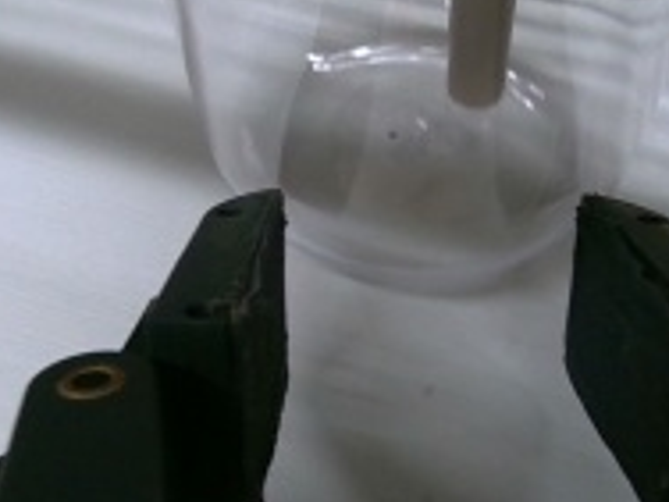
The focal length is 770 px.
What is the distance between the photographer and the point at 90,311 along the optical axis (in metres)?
0.123

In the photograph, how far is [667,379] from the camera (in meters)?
0.073

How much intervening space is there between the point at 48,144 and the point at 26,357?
0.139 ft

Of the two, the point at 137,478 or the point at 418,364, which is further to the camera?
the point at 418,364

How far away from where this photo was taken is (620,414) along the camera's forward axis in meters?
0.083

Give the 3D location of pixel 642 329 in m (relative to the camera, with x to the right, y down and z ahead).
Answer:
(0.032, 0.008, 0.079)

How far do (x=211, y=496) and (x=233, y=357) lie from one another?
1.5 centimetres

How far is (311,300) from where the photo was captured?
0.122m

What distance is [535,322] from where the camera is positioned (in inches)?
4.66

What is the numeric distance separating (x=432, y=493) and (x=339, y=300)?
3.2 centimetres

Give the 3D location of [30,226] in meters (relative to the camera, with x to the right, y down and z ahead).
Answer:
(-0.051, -0.004, 0.132)

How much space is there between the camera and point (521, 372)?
11.4cm

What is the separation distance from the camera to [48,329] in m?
0.122

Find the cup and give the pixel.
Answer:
(450,19)

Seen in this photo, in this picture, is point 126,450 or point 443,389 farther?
point 443,389

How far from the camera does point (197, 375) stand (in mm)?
72

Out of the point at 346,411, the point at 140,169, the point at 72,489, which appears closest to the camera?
the point at 72,489

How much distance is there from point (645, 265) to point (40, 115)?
4.41 inches
